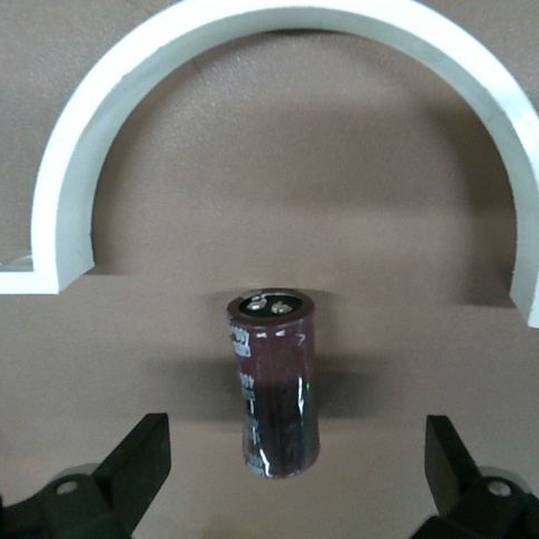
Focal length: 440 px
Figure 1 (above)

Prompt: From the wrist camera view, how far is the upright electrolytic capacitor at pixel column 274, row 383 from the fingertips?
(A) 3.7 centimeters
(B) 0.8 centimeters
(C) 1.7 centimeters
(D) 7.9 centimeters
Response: (A) 3.7 centimeters

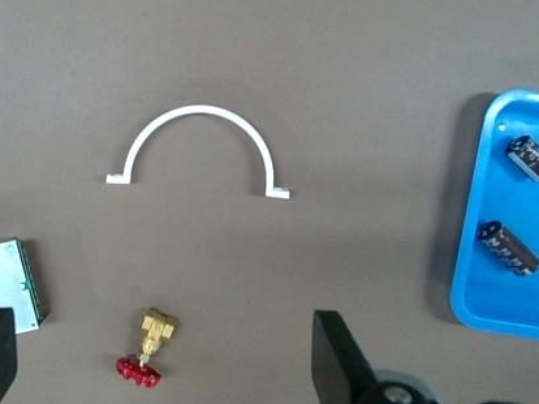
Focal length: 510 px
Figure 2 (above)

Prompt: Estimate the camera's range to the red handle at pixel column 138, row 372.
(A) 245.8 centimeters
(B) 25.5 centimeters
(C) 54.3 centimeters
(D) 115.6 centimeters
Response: (C) 54.3 centimeters

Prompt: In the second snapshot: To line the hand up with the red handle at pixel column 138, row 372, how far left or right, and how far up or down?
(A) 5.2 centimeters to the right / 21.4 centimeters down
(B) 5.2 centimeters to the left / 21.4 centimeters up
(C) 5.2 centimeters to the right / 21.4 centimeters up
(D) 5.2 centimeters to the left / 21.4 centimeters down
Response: (D) 5.2 centimeters to the left / 21.4 centimeters down

